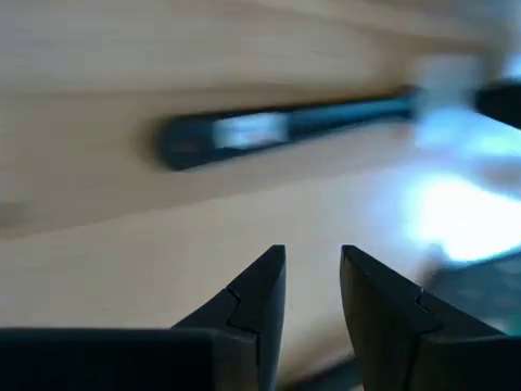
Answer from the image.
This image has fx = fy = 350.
- Are you pointing at the black handle closely enough that the miss is under 5 centimeters? Return a boolean.
= true
- What's the forward offset of the black handle from the fingertips along the tool axis? I need it in centimetres.
= 8
